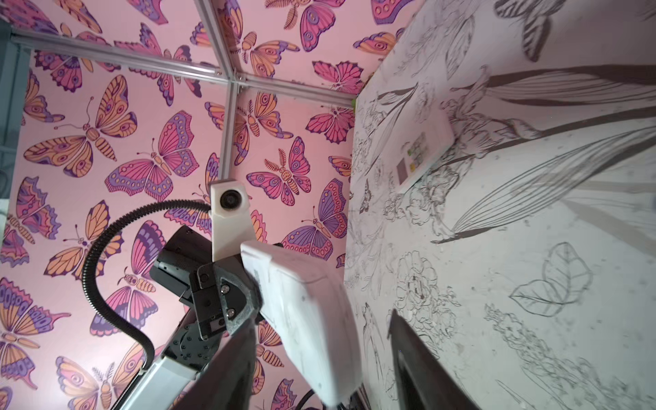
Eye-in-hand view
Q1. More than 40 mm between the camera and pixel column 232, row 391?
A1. Yep

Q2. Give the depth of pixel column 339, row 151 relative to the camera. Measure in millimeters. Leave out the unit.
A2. 785

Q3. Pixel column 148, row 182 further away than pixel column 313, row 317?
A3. Yep

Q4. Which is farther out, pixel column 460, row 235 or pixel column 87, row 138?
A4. pixel column 87, row 138

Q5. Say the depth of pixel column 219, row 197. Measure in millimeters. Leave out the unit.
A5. 233

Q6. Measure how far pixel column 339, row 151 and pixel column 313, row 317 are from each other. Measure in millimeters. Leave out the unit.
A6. 723

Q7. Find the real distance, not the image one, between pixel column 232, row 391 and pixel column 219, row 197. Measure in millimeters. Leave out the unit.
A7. 187

